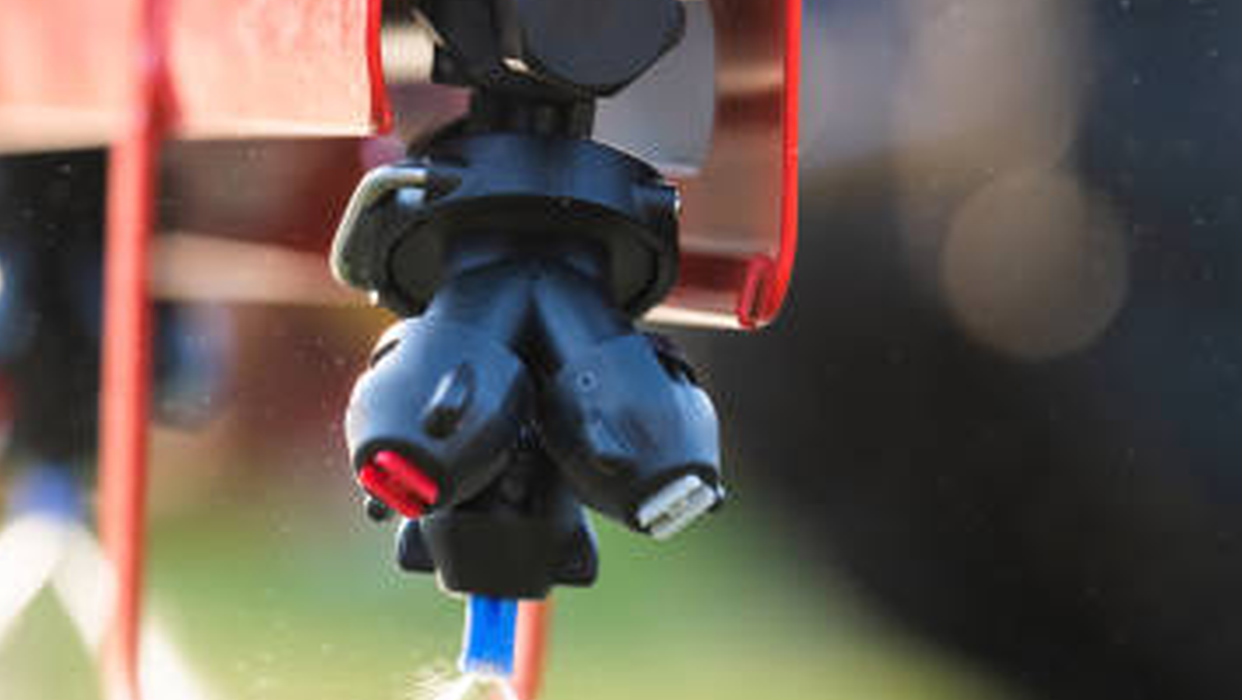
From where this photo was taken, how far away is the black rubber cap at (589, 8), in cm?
about 53.4 cm
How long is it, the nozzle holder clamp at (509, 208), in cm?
about 6.3 cm
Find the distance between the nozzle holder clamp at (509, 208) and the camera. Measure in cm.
about 56.2 cm
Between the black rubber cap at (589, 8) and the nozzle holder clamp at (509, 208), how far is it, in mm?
about 44 mm
